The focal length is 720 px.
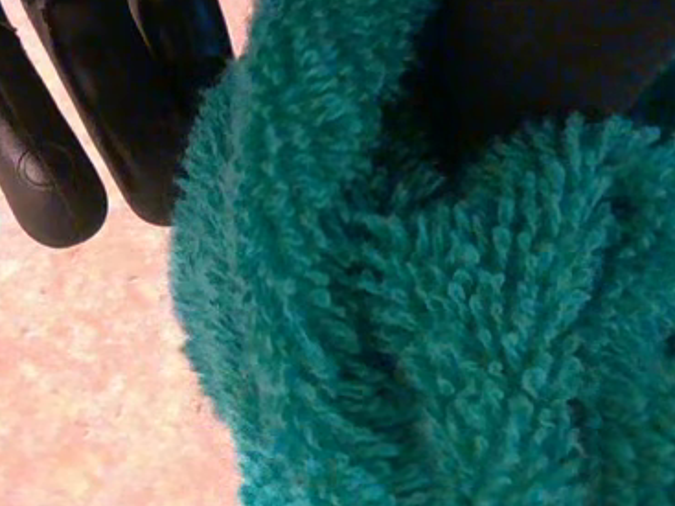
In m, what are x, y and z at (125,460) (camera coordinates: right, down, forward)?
(-0.173, 0.170, 0.577)

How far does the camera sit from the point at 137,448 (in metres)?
0.580

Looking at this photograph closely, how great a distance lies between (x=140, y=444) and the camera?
58.1 cm

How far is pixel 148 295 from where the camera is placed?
58.5cm

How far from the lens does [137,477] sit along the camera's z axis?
22.83 inches

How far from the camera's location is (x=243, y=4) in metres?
0.614

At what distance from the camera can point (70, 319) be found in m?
0.564

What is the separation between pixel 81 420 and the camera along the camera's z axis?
0.566m

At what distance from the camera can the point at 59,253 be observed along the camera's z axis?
562 mm

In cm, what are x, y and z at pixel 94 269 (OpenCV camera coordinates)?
(-19.8, 1.4, 57.1)

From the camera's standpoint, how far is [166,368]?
0.589 metres
